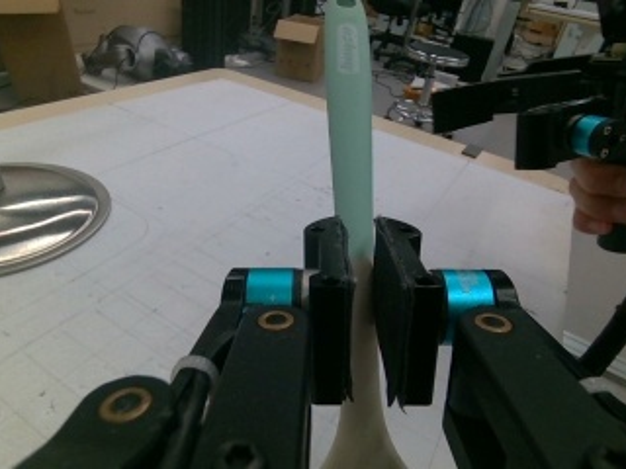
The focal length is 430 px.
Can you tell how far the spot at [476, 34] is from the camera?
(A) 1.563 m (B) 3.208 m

(B)

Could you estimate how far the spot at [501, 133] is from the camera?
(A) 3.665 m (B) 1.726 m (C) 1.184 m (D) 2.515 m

(D)

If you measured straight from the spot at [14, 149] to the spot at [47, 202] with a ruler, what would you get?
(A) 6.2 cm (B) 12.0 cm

(B)

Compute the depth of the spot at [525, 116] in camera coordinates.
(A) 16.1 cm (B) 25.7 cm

(A)

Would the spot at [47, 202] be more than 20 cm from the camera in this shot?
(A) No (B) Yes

(B)

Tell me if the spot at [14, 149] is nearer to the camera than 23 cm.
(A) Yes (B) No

(B)

